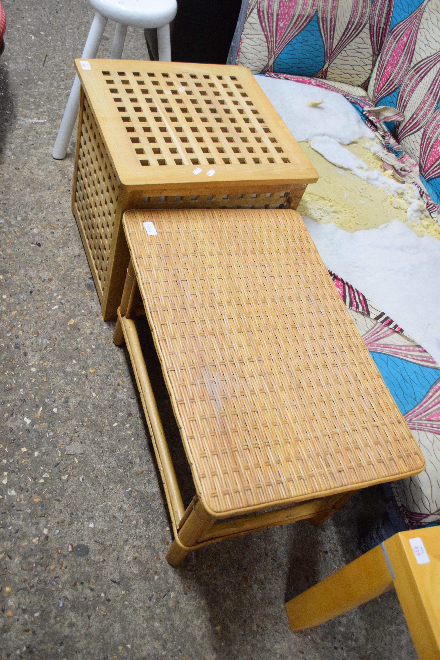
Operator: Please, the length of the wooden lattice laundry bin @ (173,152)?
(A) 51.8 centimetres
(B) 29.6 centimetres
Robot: (A)
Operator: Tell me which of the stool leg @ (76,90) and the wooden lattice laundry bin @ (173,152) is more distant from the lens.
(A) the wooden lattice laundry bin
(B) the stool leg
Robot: (B)
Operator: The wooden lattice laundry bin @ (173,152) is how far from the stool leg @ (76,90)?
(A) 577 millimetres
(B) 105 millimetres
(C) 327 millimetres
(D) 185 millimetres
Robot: (A)
